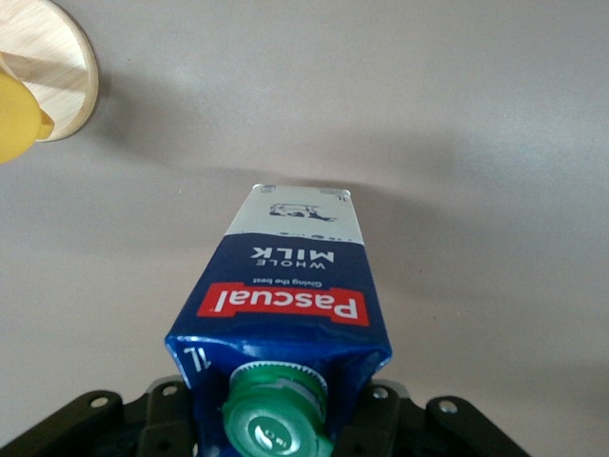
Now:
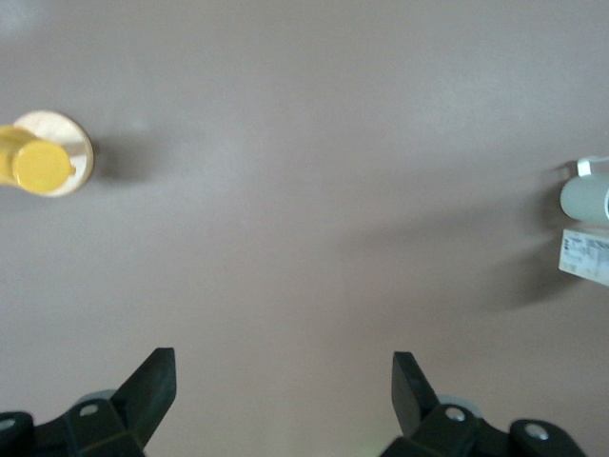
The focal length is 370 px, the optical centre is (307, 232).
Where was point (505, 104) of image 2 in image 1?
out of view
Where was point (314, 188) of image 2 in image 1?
[409, 266]
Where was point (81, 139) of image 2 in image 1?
[83, 63]
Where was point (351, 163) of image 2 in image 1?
[477, 250]
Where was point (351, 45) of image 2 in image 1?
[564, 77]
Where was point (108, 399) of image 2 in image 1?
on the gripper
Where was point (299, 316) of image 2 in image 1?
hidden
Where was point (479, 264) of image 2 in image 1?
[576, 432]
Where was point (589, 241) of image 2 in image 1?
out of view
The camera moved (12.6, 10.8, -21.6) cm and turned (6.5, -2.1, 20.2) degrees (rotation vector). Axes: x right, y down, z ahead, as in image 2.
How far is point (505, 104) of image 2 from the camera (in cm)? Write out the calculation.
Match in image 1: out of view, so can't triangulate
Depth by eye ≈ 58.8 cm
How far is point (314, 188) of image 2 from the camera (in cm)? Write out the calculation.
Match in image 1: (409, 266)
Lens distortion: small
Without the rotation = (409, 266) rotated by (-6.5, 2.1, -20.2) degrees = (438, 268)
Shift in x = 438 - 314 = 124 px
Pixels from centre = 438 - 307 = 131 px
Depth = (focal length · move right - pixels from centre · move ahead) / shift = (370 · 12.6 - 131 · (-21.6)) / 124 = (4662 - (-2829.6)) / 124 = 7491.6 / 124 = 60.4 cm
